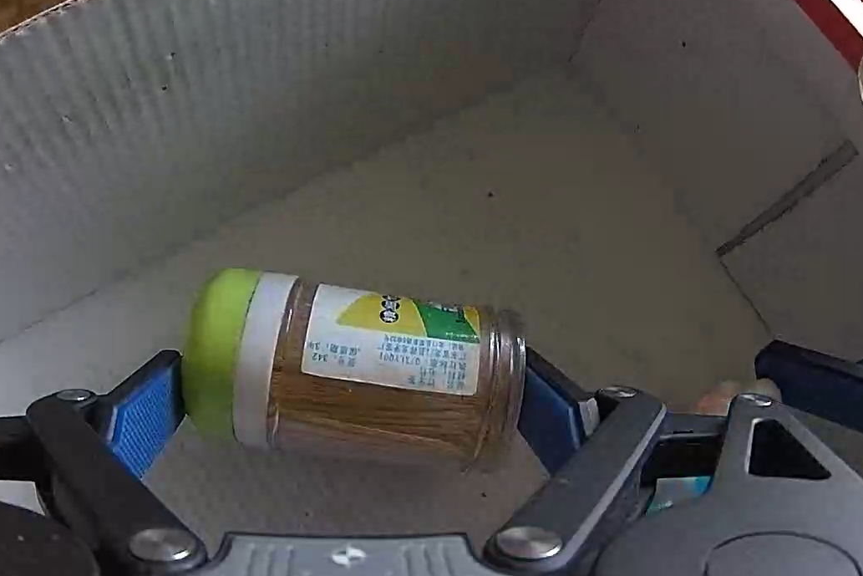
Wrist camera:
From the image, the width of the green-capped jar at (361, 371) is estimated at 3.7 cm.
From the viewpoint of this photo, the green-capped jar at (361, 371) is 13.0 cm away.
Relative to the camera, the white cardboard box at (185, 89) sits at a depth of 13.7 cm.
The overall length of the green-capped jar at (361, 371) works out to 7.4 cm.
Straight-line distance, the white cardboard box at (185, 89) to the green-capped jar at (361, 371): 7.4 cm.
